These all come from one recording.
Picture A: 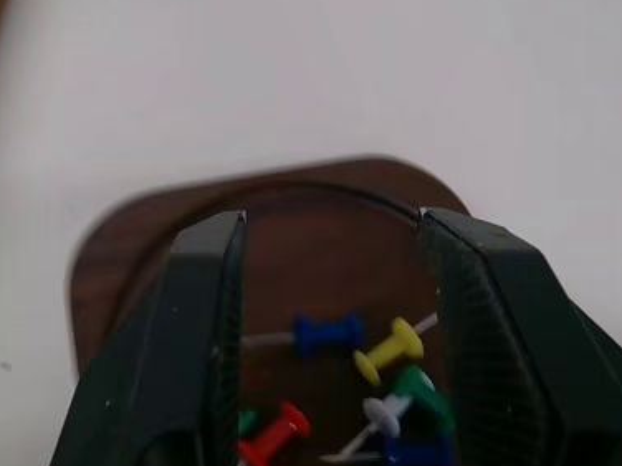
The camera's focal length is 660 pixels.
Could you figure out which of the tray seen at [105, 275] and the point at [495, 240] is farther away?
The tray seen at [105, 275].
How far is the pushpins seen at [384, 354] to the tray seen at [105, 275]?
58 mm.
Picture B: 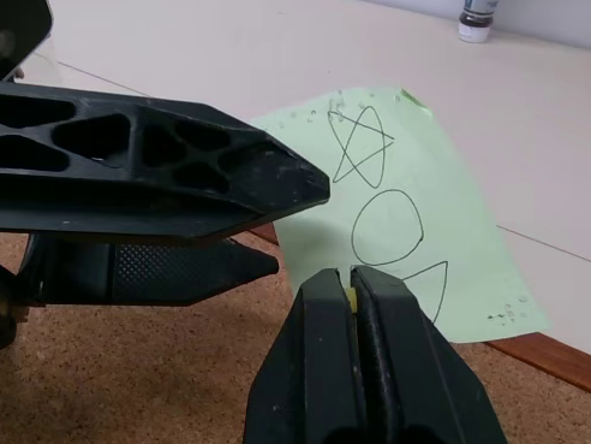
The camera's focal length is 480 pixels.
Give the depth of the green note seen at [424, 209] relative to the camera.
146 mm.
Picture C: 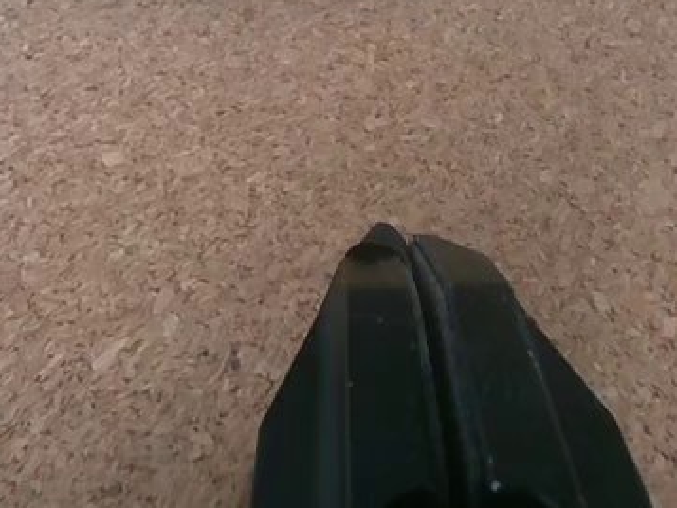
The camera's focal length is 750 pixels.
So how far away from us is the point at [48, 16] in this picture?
146 mm.
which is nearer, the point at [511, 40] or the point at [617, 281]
The point at [617, 281].
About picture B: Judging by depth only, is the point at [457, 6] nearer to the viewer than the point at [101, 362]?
No.
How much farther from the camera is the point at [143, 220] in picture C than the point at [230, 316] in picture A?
42 mm.
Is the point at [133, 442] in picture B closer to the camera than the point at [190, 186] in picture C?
No.
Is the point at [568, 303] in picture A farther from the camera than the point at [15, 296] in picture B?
No.
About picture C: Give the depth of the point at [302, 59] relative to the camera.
138 mm.
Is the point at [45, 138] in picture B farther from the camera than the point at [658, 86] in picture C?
No.
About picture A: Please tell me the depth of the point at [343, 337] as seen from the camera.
136 mm.
